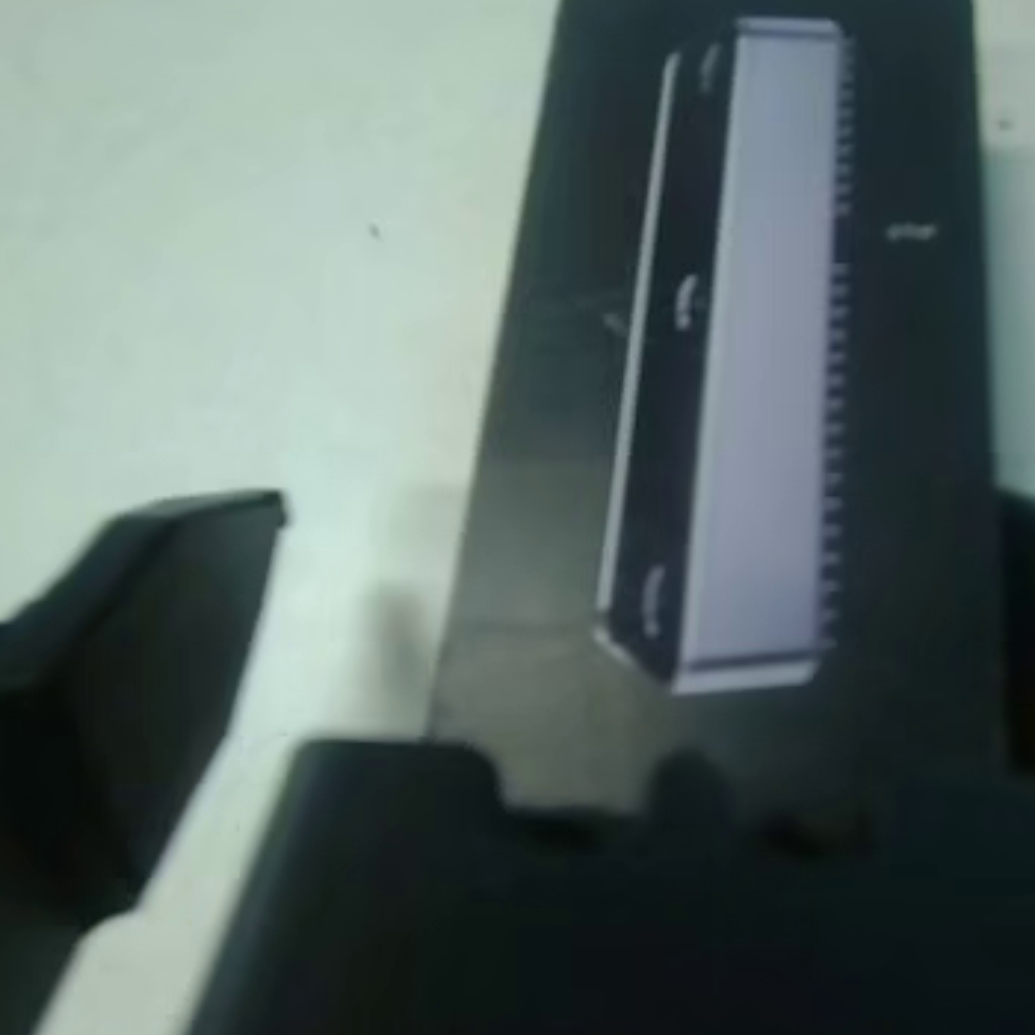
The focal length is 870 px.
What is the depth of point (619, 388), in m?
0.111
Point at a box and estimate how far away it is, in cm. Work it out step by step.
Position in the image: (675, 445)
Edges: (492, 396), (985, 378)
Apparent span = √((985 - 492)² + (396 - 378)²) = 493 px
True span ≈ 6.1 cm
Distance = focal length × true span / apparent span = 870 × 6.1 / 493 = 10.8 cm
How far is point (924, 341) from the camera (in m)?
0.107
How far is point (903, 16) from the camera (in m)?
0.124
